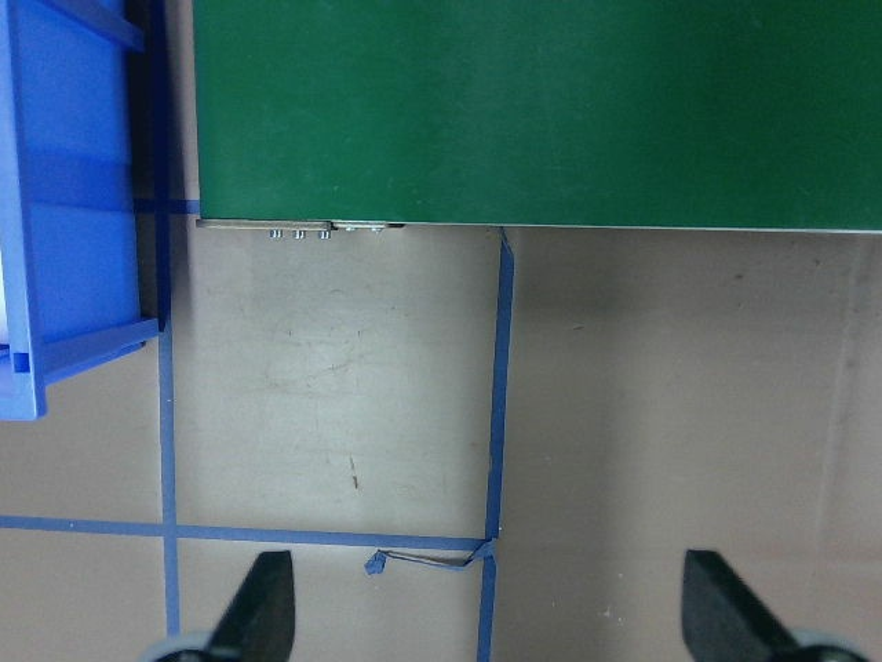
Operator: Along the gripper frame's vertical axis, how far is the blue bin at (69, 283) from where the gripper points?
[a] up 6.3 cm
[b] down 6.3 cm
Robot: a
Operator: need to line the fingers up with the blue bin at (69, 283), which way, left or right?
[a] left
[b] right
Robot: a
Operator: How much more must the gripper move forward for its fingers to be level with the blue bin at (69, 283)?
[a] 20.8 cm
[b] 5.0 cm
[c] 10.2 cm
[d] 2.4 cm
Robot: a
